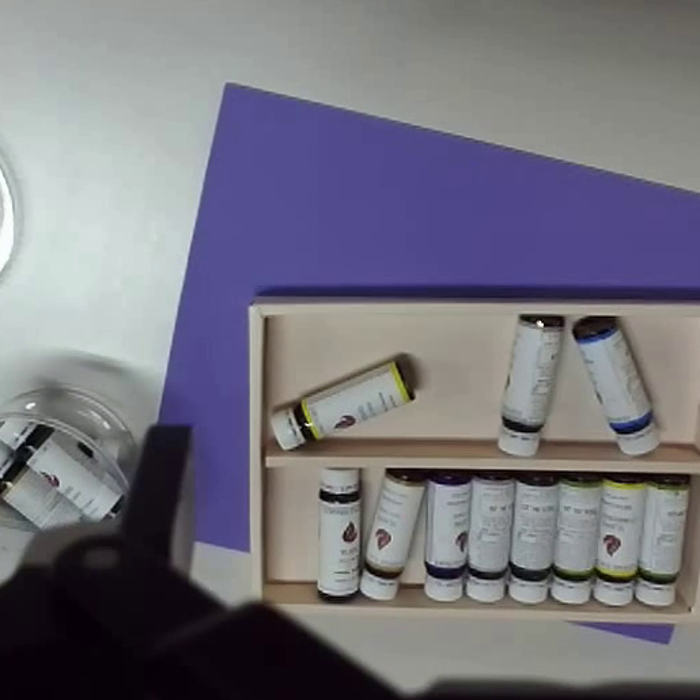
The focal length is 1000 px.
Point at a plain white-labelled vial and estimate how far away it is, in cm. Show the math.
Pixel: (404, 481)
Opposite edges: (373, 599), (406, 471)
Size in the image = √((406 - 373)² + (599 - 471)²) = 132 px
Actual size ≈ 7.8 cm
Depth = focal length · actual size / size in the image = 1000 · 7.8 / 132 = 59.1 cm
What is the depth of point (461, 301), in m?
0.540
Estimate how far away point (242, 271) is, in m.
0.544
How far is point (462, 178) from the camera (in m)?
0.531
